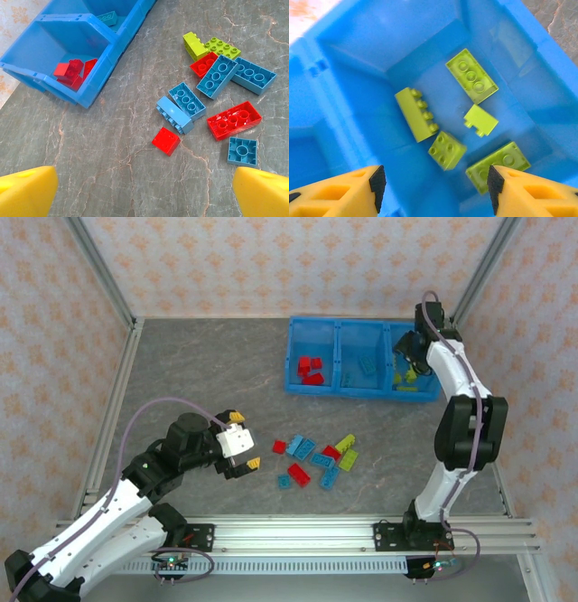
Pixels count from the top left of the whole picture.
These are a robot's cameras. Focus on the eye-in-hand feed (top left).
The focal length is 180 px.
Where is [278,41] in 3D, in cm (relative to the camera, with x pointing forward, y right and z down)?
(30.1, 23.3, -11.5)

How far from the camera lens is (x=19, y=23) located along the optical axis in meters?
0.544

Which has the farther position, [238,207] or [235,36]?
[235,36]

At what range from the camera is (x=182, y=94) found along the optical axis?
303mm

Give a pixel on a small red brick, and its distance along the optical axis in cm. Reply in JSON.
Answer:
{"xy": [165, 140], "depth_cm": 27.1}

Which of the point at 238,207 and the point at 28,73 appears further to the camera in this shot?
the point at 28,73

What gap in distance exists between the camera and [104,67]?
36.7 cm

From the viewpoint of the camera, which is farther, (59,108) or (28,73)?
(59,108)

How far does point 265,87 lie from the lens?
0.254 m

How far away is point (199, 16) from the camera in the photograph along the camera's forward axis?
40.0 cm

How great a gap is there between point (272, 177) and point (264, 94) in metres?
0.238

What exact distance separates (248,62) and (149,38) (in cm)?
23.3

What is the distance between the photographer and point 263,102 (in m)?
0.263

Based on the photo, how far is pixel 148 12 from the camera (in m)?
0.467

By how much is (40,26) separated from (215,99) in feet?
1.478

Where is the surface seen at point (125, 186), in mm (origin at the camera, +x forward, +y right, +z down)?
(280, -27, 123)

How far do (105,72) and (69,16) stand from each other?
0.146m

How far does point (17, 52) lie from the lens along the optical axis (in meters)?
0.422
